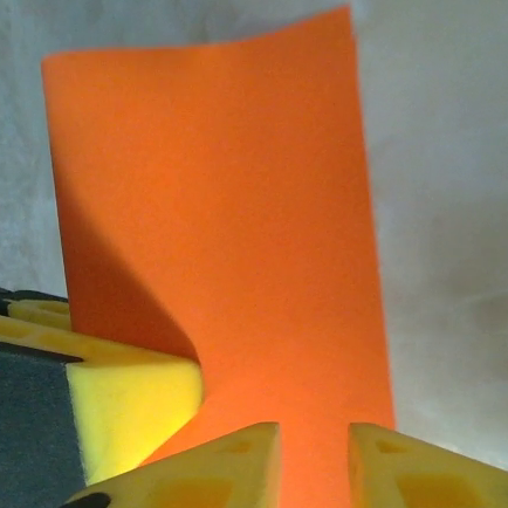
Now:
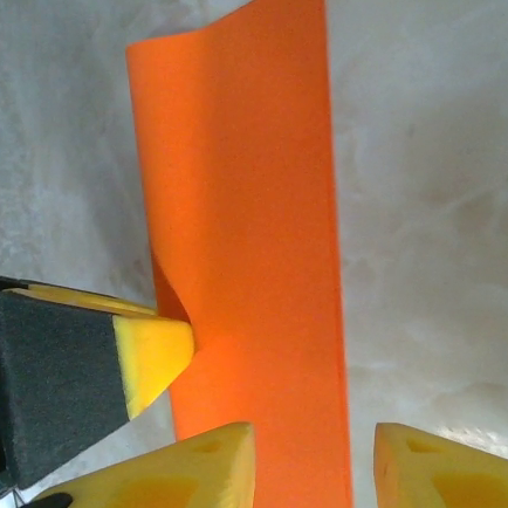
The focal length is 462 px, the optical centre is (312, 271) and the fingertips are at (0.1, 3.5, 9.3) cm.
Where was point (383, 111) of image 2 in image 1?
[411, 197]
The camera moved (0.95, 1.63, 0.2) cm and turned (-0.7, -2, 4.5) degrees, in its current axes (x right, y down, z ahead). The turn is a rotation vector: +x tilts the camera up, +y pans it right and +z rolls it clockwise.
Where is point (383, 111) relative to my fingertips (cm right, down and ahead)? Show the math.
Match in image 1: (411, 197)
Lens distortion: small
With the camera's turn undone = (411, 197) rotated by (0.7, 2, -4.5) degrees = (422, 182)
Disparity in y = 182 - 111 = 71 px
Pixels from centre = 182 - 271 = -89 px
Depth = (focal length * move down - pixels from centre * move ahead) / disparity = (462 * 1.63 - (-89) * 0.2) / 71 = (753.06 - (-17.8)) / 71 = 770.86 / 71 = 10.9 cm
Right of the camera = (x - centre x) * depth / focal length = (383 - 312) * 10.9 / 462 = 1.7 cm
Down from the camera = (y - centre y) * depth / focal length = (111 - 271) * 10.9 / 462 = -3.8 cm
From the fingertips = (right, down, depth) - fingertips = (1.7, -3.8, 10.9) - (0.1, 3.5, 9.3) = (1.6, -7.3, 1.6) cm
Between the fingers? no
